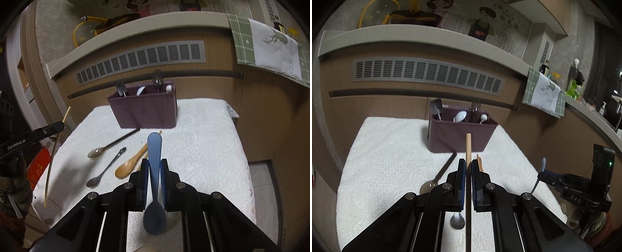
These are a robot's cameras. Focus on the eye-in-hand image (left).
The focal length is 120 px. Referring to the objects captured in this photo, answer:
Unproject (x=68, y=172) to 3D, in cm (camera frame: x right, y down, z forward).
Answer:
(-24.5, 11.6, 25.9)

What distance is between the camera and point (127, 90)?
1.146 feet

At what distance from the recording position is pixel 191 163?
22.4cm

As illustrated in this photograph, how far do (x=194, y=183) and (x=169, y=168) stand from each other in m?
0.059

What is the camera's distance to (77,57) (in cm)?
36.5

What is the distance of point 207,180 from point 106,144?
0.275m

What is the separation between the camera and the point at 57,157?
31.6 cm

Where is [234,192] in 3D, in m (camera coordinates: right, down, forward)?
(0.140, 0.105, 0.153)

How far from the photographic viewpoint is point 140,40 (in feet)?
1.061

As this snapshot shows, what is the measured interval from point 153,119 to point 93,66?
1.236ft

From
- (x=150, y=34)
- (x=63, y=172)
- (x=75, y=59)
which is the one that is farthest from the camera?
(x=75, y=59)

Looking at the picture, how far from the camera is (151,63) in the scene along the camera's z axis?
37.5cm

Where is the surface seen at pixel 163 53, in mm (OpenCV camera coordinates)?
(31, -265, 343)

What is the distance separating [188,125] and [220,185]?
0.180 metres

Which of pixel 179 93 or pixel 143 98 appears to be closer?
pixel 143 98

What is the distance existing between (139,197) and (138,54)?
1.423ft

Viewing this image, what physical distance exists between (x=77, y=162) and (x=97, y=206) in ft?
0.977

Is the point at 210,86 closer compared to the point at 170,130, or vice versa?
the point at 170,130

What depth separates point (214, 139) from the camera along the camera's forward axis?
25.6cm

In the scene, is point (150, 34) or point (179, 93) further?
point (179, 93)

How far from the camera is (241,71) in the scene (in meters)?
0.302

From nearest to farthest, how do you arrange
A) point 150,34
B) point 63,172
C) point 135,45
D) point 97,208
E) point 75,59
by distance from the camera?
point 97,208
point 63,172
point 150,34
point 135,45
point 75,59

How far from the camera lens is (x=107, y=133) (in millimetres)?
364
